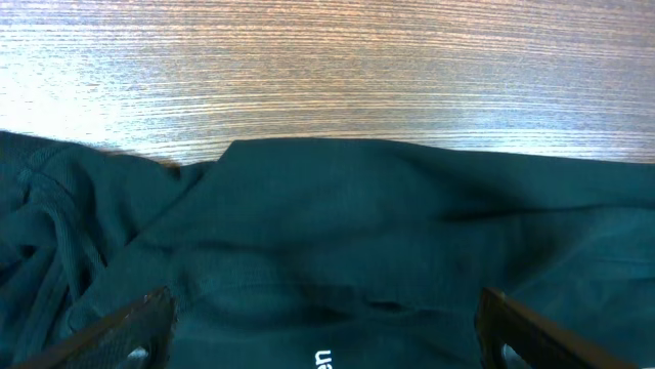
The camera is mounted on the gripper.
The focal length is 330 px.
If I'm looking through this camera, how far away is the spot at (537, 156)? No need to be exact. about 242 mm
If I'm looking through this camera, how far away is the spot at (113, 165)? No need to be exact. about 184 mm
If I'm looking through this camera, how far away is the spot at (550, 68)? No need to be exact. about 243 mm
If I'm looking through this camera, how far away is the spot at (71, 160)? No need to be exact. about 178 mm
